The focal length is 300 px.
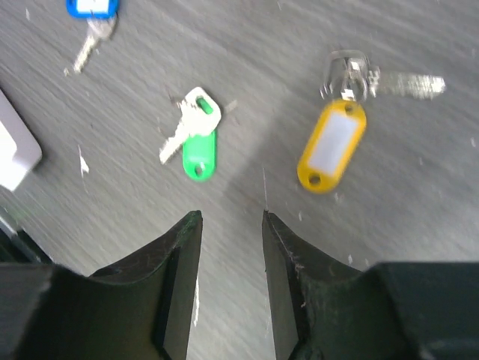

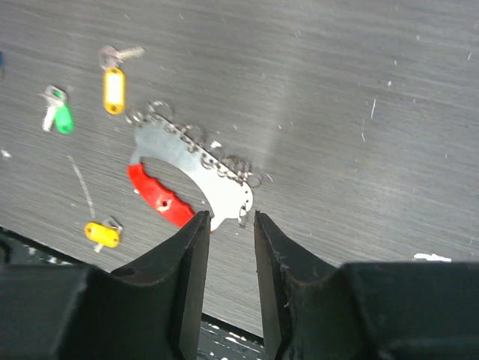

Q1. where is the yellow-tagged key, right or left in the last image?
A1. left

